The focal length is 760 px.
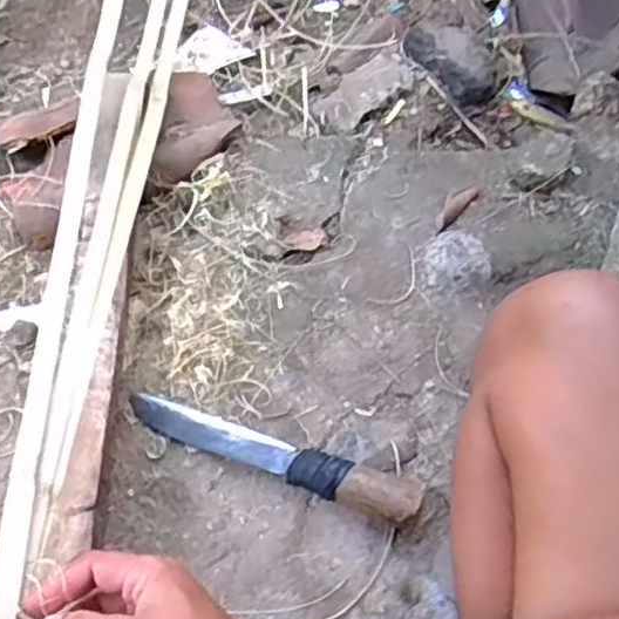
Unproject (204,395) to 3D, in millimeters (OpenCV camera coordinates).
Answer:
(-107, 89, 780)

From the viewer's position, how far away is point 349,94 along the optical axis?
99.8 cm

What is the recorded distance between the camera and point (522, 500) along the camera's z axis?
0.449 metres

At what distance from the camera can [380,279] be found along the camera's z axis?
84.5 centimetres

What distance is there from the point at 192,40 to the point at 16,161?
303 mm

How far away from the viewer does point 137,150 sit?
2.505 feet

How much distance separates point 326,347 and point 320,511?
0.579ft

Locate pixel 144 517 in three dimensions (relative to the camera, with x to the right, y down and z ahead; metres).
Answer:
(-0.157, 0.200, 0.729)

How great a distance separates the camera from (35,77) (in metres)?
1.060

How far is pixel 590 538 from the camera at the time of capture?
0.420 meters

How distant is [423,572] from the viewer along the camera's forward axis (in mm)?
698

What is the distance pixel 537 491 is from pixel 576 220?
0.494m

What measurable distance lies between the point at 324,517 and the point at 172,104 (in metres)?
0.562

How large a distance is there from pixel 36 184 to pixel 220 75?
0.277 m

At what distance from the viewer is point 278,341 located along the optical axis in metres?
0.813

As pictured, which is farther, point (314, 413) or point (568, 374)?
point (314, 413)

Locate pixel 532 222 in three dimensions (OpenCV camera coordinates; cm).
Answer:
(25.4, -9.9, 85.2)

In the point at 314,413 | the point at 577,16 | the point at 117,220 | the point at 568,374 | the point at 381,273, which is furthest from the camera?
the point at 577,16

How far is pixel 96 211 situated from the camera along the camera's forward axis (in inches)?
27.01

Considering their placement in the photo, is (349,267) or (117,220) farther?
(349,267)

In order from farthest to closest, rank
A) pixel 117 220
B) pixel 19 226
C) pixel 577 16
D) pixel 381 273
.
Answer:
pixel 577 16 > pixel 19 226 > pixel 381 273 > pixel 117 220

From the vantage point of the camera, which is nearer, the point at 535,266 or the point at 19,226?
the point at 535,266

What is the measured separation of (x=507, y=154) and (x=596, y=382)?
21.41 inches
